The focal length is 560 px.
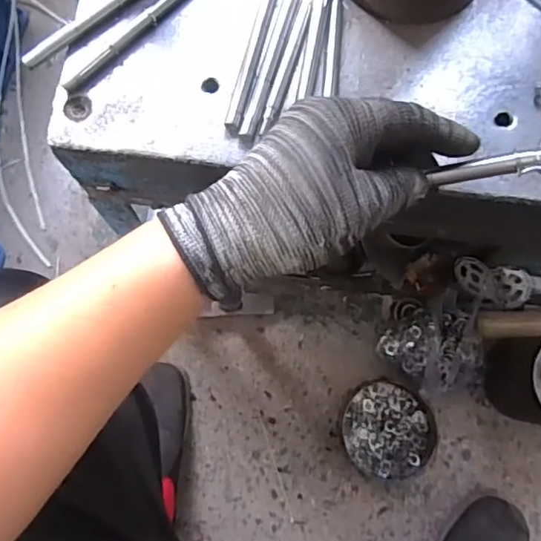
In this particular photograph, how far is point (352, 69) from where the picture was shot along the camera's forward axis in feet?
1.382

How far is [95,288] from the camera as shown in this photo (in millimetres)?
276

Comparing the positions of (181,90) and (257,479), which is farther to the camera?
(257,479)

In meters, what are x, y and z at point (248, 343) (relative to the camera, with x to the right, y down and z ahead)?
(-0.033, 0.101, 0.813)

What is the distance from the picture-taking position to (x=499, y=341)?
2.667 feet

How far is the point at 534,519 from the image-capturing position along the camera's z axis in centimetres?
79.8

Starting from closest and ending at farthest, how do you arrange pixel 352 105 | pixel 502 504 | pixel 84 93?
1. pixel 352 105
2. pixel 84 93
3. pixel 502 504

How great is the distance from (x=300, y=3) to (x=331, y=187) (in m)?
0.228

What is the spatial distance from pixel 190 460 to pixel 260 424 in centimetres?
10.6

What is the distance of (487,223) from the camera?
71.1 cm

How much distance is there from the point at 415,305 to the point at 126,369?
60.2 centimetres

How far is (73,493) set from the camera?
0.355m

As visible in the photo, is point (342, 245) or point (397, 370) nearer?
point (342, 245)

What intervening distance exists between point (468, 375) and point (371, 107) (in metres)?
0.598

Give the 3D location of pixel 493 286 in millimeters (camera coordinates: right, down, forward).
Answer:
(238, 13, 611)

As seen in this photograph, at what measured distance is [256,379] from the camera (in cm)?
80.8

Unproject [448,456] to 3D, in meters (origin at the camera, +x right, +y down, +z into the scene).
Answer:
(0.243, 0.250, 0.804)

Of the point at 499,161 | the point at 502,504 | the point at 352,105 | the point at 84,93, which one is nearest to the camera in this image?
the point at 352,105

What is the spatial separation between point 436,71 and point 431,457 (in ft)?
1.789

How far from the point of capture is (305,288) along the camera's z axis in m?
0.833

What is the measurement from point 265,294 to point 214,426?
7.64 inches

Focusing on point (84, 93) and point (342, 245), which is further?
point (84, 93)

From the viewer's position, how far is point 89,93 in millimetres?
410
